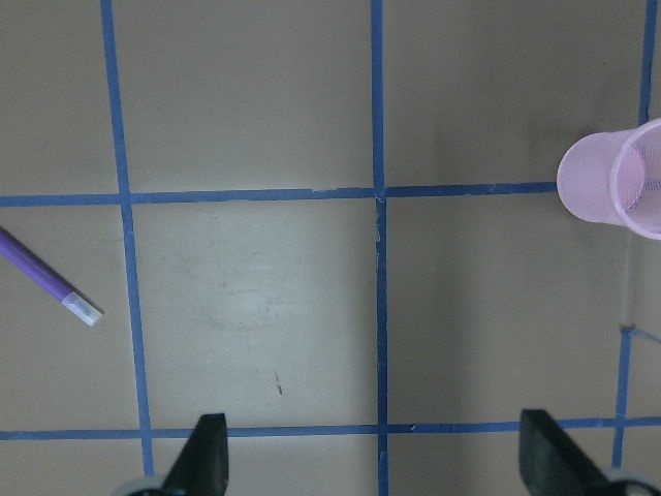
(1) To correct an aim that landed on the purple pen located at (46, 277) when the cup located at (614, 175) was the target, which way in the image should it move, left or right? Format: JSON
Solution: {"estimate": "right"}
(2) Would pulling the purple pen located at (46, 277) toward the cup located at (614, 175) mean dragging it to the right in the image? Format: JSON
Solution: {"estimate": "yes"}
